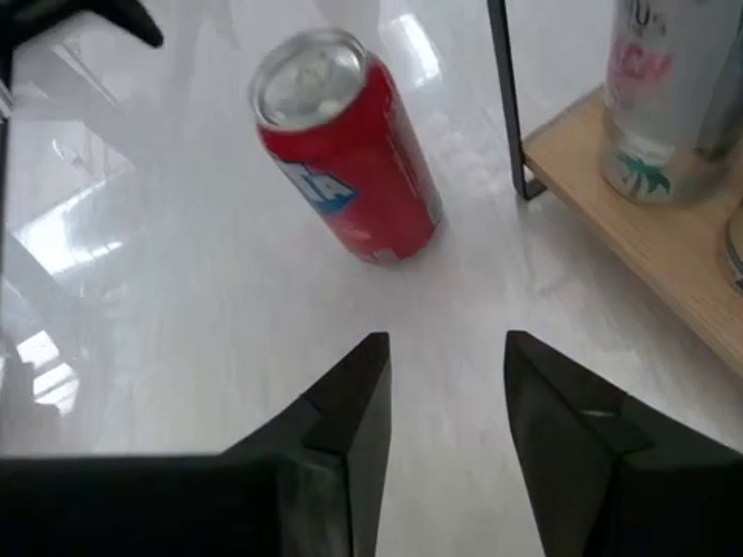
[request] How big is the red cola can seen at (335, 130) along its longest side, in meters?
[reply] 0.124
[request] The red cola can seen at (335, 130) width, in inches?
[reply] 2.4
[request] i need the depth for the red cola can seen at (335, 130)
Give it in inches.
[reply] 7.9
